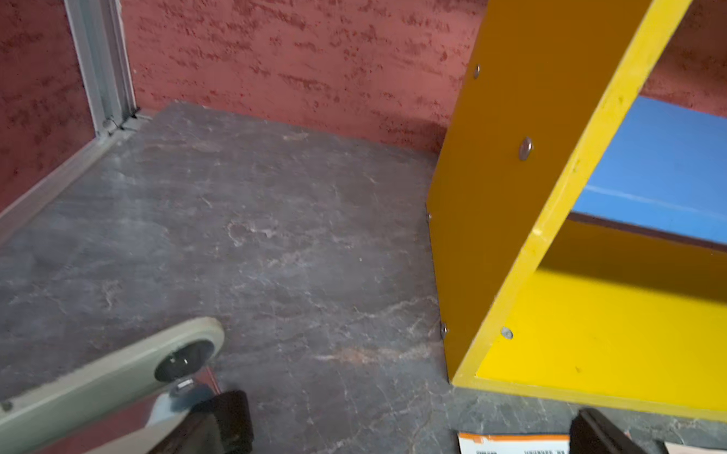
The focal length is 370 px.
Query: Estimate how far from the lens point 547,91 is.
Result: approximately 15.9 centimetres
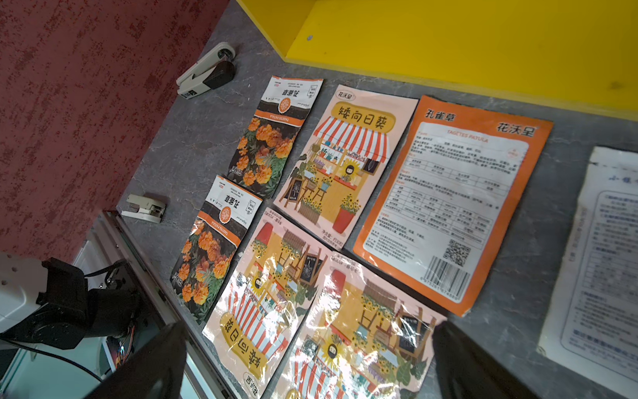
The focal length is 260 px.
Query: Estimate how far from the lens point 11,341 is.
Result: approximately 27.5 centimetres
